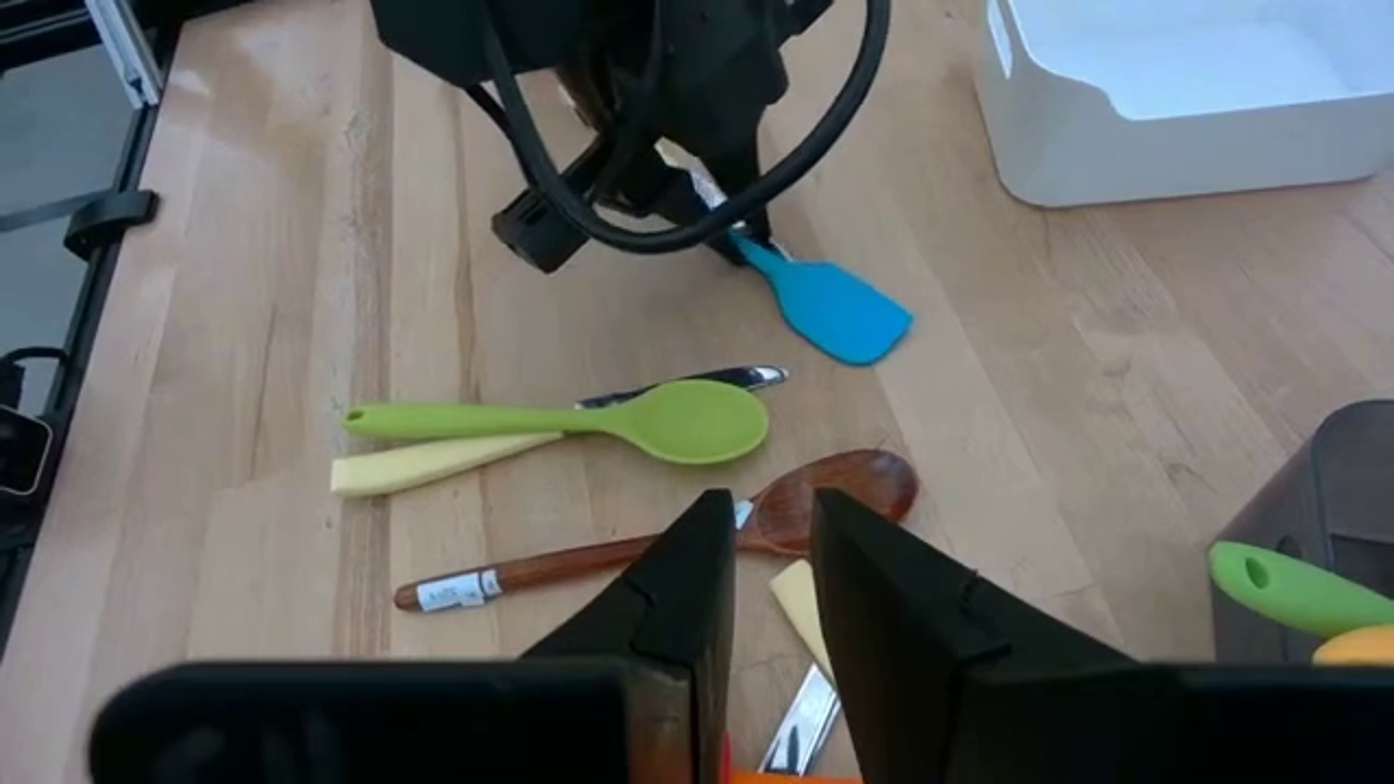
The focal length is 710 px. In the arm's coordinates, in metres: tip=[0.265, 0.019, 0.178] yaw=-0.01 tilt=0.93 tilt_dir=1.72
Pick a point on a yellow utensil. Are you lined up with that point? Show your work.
Yellow utensil: pixel (438, 462)
Spot straight below the gripper: (824, 701)
Gap right in the image: about -0.169 m
Gap up in the image: about 0.104 m
Image right, in the arm's axes = (cos(yaw), sin(yaw)) = (cos(-0.01), sin(-0.01)) = (1.000, -0.010)
Image up, in the arm's axes = (-sin(yaw), cos(yaw)) = (0.010, 1.000)
Move = gap right * image right + gap up * image up = -0.169 * (1.000, -0.010) + 0.104 * (0.010, 1.000) = (-0.168, 0.106) m
Goal = tip + move = (0.265, 0.019) + (-0.168, 0.106) = (0.097, 0.125) m
Length of the move = sqrt((-0.168)^2 + 0.106^2) = 0.199 m
Lined up (within 0.02 m)? 0.199 >= 0.02, so no
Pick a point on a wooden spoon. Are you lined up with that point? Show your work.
Wooden spoon: pixel (582, 562)
Spot straight below the gripper: (824, 701)
Gap right in the image: about -0.097 m
Gap up in the image: about 0.055 m
Image right, in the arm's axes = (cos(yaw), sin(yaw)) = (cos(-0.01), sin(-0.01)) = (1.000, -0.010)
Image up, in the arm's axes = (-sin(yaw), cos(yaw)) = (0.010, 1.000)
Move = gap right * image right + gap up * image up = -0.097 * (1.000, -0.010) + 0.055 * (0.010, 1.000) = (-0.096, 0.056) m
Goal = tip + move = (0.265, 0.019) + (-0.096, 0.056) = (0.169, 0.075) m
Length of the move = sqrt((-0.096)^2 + 0.056^2) = 0.111 m
Lined up (within 0.02 m)? 0.111 >= 0.02, so no
